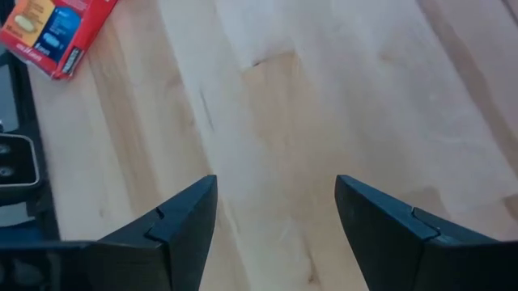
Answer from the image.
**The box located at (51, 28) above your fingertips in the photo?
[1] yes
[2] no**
[1] yes

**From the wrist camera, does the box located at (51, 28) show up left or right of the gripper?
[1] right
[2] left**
[2] left

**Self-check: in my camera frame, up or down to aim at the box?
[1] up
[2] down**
[1] up

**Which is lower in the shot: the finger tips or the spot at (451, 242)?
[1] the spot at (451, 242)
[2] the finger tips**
[1] the spot at (451, 242)

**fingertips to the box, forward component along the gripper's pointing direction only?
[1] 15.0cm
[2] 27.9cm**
[1] 15.0cm

